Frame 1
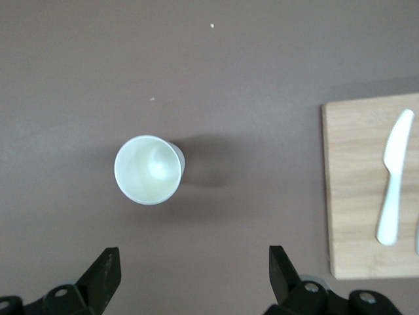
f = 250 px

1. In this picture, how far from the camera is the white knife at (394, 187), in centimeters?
32.3 cm
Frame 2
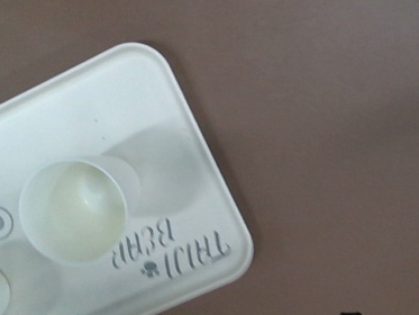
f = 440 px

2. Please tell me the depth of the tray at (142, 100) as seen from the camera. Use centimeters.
37.3 cm
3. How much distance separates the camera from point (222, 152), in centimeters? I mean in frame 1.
35.2 cm
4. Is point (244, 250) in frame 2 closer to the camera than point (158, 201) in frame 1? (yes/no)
No
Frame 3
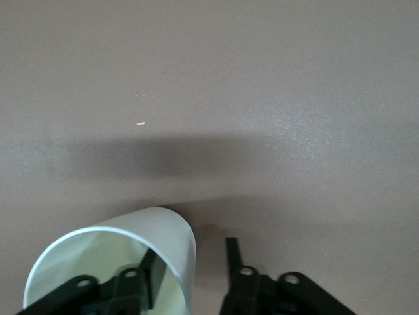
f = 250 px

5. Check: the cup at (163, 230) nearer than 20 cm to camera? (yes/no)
Yes
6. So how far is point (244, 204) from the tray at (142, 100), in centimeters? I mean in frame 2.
12.5 cm
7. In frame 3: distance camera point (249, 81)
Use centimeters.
17.9 cm
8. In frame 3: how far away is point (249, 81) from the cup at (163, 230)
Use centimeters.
11.6 cm
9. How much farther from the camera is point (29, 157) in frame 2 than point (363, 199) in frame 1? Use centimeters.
6.0 cm
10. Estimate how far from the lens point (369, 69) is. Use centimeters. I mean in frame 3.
17.2 cm
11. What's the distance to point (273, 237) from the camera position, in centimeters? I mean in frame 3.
18.3 cm
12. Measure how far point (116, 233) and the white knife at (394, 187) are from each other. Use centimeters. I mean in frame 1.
38.8 cm
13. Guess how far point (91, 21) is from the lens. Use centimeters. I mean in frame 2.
37.0 cm
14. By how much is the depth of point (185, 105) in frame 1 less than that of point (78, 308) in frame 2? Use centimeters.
5.7 cm
